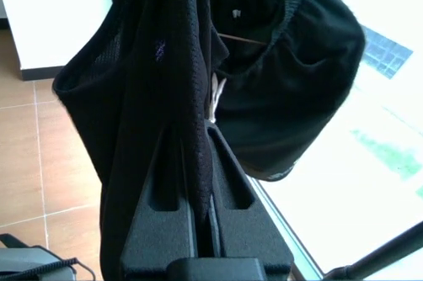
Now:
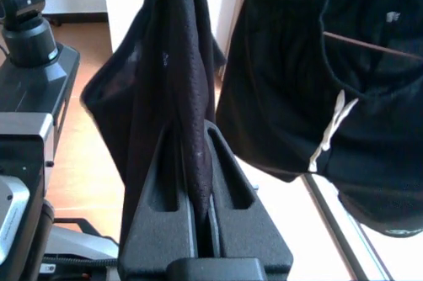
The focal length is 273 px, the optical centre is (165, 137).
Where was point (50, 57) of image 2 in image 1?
out of view
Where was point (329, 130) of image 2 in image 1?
[211, 105]
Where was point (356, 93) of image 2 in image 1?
[223, 74]
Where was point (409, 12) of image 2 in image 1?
[246, 9]
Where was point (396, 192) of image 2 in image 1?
[265, 147]
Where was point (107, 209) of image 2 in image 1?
[33, 222]
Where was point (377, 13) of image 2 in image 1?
[228, 9]
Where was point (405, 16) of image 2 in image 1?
[244, 12]
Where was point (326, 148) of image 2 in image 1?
[212, 121]
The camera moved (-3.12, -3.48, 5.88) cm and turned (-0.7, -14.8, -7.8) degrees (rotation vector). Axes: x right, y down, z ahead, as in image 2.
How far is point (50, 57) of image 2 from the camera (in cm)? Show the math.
Same point in image 1: out of view, so can't triangulate
Estimated depth ≈ 51.8 cm
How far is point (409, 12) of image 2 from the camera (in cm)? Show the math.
Same point in image 1: (246, 9)
Lens distortion: too large to triangulate
Estimated depth ≈ 33.5 cm
